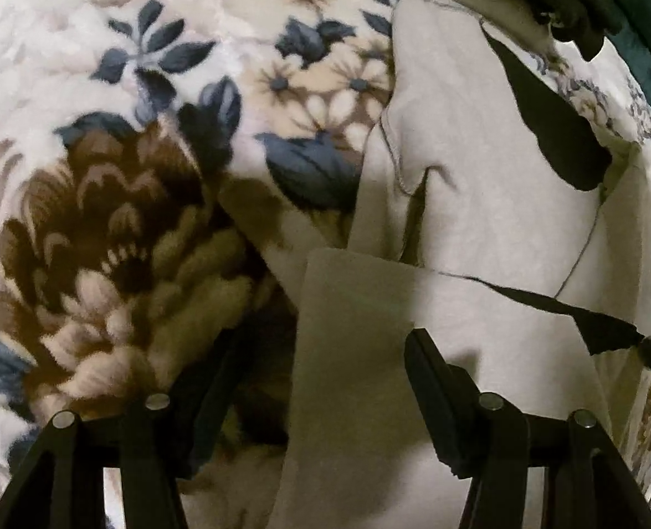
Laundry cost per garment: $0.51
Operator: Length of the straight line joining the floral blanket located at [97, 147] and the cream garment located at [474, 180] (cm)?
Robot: 18.8 centimeters
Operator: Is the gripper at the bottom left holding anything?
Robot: No, nothing in its jaws
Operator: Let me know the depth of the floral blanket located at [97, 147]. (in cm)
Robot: 11.3 centimeters
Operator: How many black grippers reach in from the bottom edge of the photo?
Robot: Two
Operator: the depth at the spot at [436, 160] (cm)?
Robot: 16.5 centimeters
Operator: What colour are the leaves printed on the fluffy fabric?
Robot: The leaves are dark blue-grey.
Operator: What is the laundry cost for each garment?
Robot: $0.51 per garment
